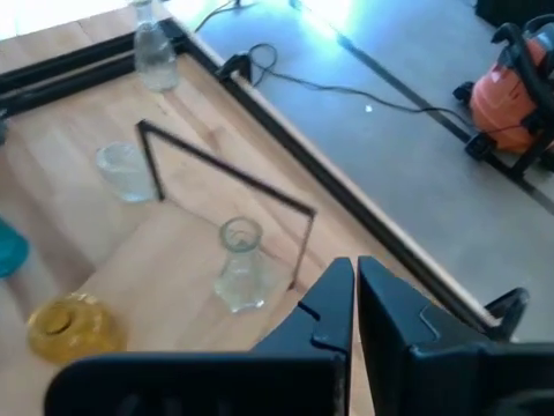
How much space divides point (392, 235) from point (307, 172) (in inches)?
6.55

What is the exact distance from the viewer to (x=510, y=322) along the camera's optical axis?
0.438 m

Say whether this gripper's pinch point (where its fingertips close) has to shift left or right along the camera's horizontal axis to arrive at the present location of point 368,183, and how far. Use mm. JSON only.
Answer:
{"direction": "right", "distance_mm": 394}

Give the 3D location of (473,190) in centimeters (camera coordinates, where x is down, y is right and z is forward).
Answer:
(-8.5, 93.1, 167.5)

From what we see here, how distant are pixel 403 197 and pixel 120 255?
54.96 inches

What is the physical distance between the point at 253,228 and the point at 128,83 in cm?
47.0

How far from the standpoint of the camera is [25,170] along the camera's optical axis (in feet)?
1.871

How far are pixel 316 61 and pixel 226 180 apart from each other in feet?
5.726

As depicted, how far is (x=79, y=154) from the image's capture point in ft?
1.936

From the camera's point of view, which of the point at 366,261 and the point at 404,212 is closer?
the point at 366,261

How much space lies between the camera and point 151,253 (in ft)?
1.516

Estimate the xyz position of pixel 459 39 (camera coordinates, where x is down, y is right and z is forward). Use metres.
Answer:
(-1.108, 1.203, 2.330)

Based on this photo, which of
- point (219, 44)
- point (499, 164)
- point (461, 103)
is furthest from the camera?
point (219, 44)

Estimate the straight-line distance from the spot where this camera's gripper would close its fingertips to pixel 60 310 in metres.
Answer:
0.312

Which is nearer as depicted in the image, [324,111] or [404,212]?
[404,212]

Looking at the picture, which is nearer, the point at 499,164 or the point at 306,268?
the point at 306,268

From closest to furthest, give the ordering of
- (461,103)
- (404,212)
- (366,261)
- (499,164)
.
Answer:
(366,261) < (404,212) < (499,164) < (461,103)

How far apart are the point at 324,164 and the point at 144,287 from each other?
12.37 inches

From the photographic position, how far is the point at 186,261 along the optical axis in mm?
459

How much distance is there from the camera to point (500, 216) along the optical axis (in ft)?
5.264

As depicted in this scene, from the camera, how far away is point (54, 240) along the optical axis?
0.514 meters

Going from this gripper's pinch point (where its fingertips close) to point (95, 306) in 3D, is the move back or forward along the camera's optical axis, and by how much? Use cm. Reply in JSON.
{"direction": "forward", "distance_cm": 24.5}

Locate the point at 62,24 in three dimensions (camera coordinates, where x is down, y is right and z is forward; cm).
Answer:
(-34.4, -39.9, 74.7)

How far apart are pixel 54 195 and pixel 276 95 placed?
1526 millimetres

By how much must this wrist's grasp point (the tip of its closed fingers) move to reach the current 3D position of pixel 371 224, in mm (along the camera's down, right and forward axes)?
(6, 116, 434)

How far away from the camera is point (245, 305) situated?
43.0 cm

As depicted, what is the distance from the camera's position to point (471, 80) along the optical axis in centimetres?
211.5
